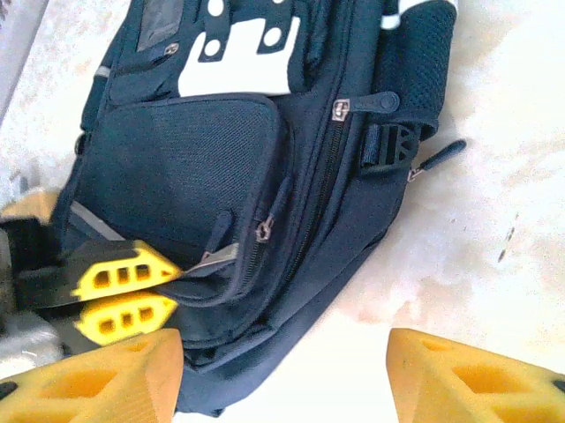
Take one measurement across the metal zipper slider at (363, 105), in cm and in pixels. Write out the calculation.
Actual span ≈ 4.1 cm
Endpoints: (332, 111), (399, 100)
Span in pixels = √((399 − 332)² + (111 − 100)²) = 68 px
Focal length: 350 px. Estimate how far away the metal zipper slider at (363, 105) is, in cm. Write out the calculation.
Distance from the camera = focal length × actual span / span in pixels = 350 × 4.1 / 68 = 21.1 cm
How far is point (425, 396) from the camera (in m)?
0.072
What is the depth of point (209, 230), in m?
0.234
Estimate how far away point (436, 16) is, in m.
0.209
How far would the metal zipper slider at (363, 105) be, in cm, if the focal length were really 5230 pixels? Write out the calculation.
Distance from the camera = focal length × actual span / span in pixels = 5230 × 4.1 / 68 = 315.3 cm
